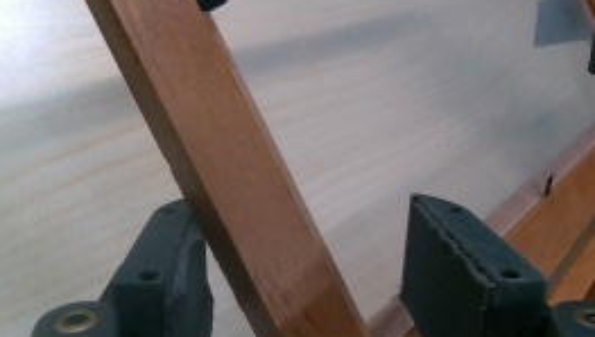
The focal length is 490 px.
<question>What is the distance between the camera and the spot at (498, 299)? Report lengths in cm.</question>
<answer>Roughly 6.9 cm from the viewpoint.</answer>
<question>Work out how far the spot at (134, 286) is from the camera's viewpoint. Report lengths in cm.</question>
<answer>6.9 cm.</answer>
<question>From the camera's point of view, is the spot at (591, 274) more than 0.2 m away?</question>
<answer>Nope.</answer>
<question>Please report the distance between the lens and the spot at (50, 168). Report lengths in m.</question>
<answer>Somewhere near 0.160 m.</answer>
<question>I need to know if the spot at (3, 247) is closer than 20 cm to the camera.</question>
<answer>Yep.</answer>
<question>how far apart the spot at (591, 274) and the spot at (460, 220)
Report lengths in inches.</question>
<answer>They're about 3.2 in apart.</answer>
